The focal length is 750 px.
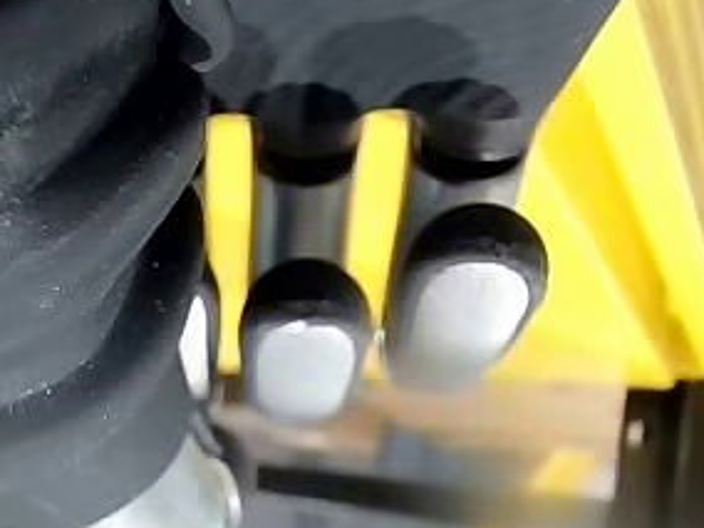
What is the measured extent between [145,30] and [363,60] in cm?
4.1

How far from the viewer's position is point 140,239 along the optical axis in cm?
6.5

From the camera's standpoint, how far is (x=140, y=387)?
0.077m

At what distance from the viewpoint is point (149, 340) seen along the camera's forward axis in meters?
0.077

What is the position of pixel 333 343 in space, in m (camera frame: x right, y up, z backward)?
(-0.003, -0.013, -0.122)

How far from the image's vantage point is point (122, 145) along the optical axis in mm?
60

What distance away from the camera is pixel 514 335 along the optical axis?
12.6cm

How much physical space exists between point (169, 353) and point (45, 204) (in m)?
0.030

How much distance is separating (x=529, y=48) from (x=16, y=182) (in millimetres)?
64

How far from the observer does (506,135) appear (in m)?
0.115

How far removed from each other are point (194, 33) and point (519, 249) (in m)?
0.067

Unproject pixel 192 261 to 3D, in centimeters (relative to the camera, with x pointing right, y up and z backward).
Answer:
(-1.8, 0.0, -8.4)

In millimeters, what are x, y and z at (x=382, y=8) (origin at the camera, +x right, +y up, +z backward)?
(2, 26, -87)

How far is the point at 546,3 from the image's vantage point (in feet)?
0.295

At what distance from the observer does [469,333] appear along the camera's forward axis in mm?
124

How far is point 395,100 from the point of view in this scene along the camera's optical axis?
106 millimetres
